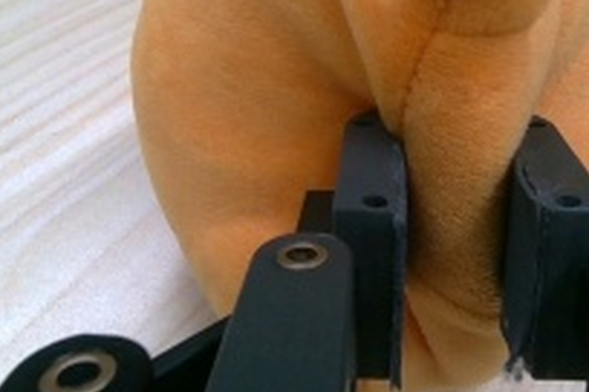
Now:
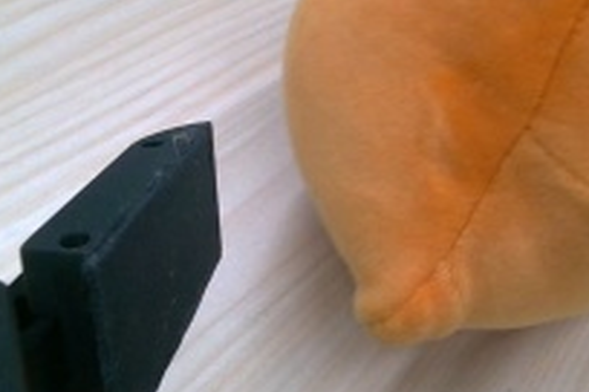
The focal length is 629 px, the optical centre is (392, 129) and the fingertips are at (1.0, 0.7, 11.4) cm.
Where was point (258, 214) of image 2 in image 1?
[125, 260]
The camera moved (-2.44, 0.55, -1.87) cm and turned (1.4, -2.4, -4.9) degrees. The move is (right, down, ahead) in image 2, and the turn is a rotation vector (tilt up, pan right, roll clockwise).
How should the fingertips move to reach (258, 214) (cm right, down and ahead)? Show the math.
Match in image 1: (125, 260)
Lens distortion: small
With the camera's turn undone = (125, 260) rotated by (-1.4, 2.4, 4.9) degrees = (144, 252)
Shift in x = 144 - 258 = -114 px
Pixels from centre = 144 - 392 = -248 px
Depth = (focal length × move right - pixels from centre × move ahead) / shift = (629 × (-2.44) - (-248) × (-1.87)) / (-114) = (-1534.76 - 463.76) / (-114) = -1998.52 / (-114) = 17.5 cm
Right of the camera = (x - centre x) × depth / focal length = (258 - 392) × 17.5 / 629 = -3.7 cm
Down from the camera = (y - centre y) × depth / focal length = (214 - 129) × 17.5 / 629 = 2.4 cm
Offset = (right, down, depth) - fingertips = (-3.7, 2.4, 17.5) - (1.0, 0.7, 11.4) = (-4.7, 1.7, 6.1) cm
Is that point where the fingertips would close? no
